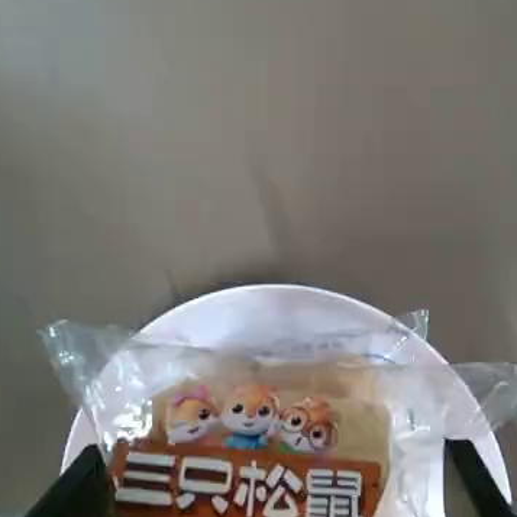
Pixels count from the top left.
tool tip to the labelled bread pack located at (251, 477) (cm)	2.0
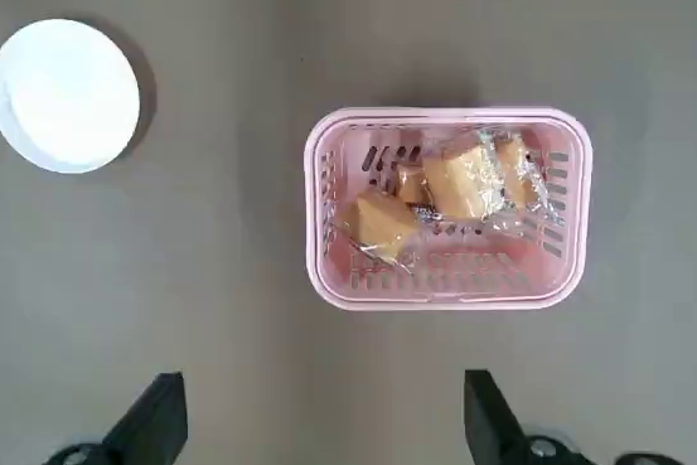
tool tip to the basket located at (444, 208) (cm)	41.3
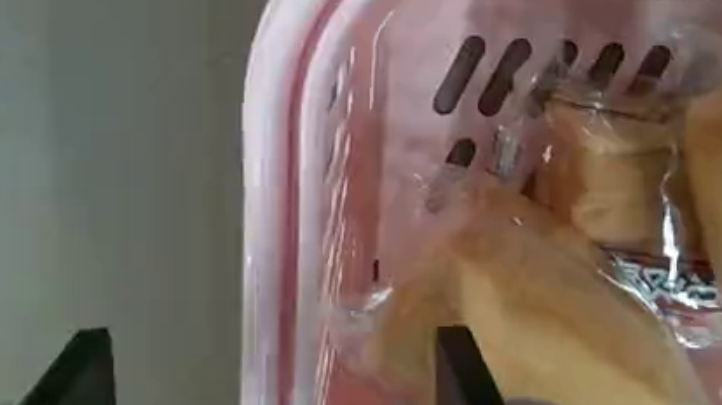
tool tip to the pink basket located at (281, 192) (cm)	5.3
